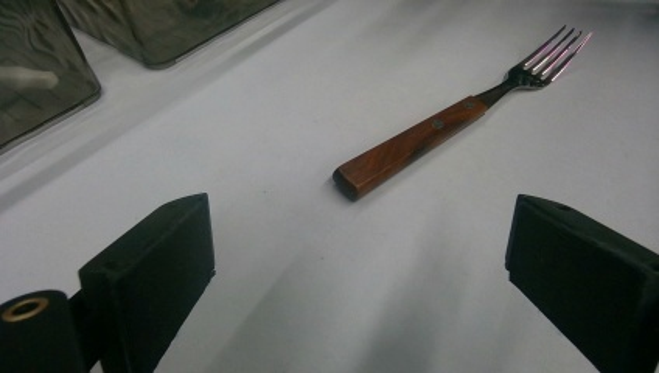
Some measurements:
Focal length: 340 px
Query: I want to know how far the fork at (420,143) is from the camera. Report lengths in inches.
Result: 6.6in
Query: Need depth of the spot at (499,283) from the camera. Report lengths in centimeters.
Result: 13.3cm
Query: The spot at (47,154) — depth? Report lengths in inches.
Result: 6.1in
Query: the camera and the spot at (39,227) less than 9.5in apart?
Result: Yes
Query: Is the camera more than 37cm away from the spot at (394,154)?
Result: No
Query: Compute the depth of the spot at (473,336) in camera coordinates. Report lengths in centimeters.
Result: 12.0cm
